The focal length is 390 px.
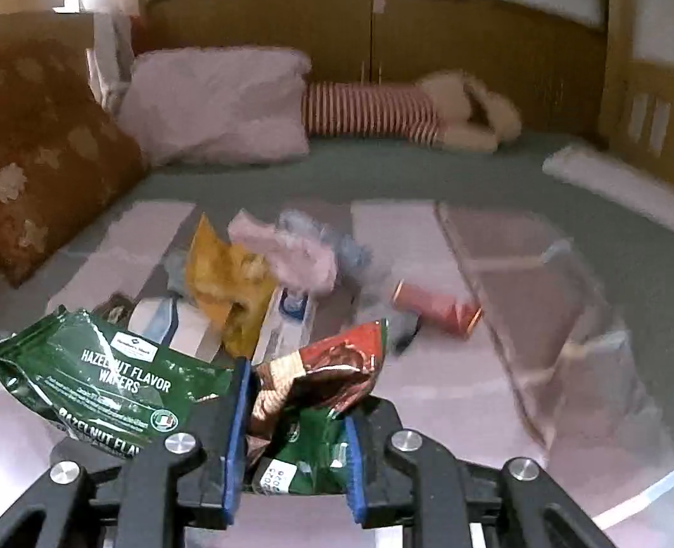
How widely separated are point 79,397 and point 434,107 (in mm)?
1127

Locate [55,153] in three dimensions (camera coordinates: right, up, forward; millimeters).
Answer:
(-467, 204, 507)

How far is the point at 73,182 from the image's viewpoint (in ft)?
1.759

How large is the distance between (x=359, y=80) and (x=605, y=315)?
118.6cm

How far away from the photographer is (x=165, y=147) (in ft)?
2.677

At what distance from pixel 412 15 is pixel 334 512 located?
4.803 feet

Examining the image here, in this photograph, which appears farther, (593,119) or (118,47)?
(593,119)

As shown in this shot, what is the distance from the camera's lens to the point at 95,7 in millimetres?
987

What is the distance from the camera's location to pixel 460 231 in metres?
0.607

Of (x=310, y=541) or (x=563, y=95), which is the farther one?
(x=563, y=95)

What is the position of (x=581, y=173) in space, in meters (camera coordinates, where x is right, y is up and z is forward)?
(0.710, 0.282, 0.939)

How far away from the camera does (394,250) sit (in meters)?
0.557

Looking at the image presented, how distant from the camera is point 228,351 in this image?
377 mm

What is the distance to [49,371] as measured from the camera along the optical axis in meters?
0.098

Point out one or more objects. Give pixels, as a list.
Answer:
- green wafer wrapper (123, 378)

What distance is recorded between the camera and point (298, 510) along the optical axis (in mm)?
250

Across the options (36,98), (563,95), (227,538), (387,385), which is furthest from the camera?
(563,95)

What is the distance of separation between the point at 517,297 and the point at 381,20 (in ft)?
3.838
